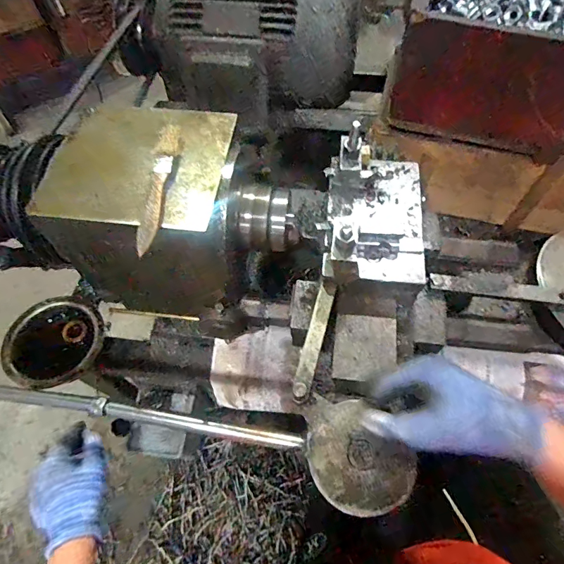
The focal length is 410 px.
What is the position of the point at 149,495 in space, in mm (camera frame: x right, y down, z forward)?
(-370, 595, 1150)

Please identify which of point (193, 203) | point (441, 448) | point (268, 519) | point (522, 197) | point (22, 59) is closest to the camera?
point (441, 448)

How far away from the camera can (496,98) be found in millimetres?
523

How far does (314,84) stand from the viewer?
0.60 m

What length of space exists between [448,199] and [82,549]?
0.67 m

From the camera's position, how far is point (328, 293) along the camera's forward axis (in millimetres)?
458

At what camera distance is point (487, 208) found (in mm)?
668

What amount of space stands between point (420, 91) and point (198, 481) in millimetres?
1082

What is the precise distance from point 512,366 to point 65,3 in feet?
6.78

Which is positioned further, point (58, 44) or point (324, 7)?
point (58, 44)

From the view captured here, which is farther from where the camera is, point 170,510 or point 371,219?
point 170,510

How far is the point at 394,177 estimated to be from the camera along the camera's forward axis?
50.6 cm

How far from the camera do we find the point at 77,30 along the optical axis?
1722 millimetres

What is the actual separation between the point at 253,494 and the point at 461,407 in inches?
35.27

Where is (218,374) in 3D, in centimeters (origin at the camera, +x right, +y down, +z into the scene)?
(-9.3, 13.5, 59.8)

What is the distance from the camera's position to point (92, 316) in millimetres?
594

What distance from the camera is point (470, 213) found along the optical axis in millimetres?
686

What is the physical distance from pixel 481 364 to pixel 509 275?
0.12 meters

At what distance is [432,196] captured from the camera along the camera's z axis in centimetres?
68.5

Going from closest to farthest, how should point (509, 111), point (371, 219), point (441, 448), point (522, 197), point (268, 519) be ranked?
1. point (441, 448)
2. point (371, 219)
3. point (509, 111)
4. point (522, 197)
5. point (268, 519)

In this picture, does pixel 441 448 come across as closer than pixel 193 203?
Yes

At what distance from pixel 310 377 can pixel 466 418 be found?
0.518 ft

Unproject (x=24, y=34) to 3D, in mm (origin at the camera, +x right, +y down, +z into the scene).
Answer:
(-1072, -1032, 1681)
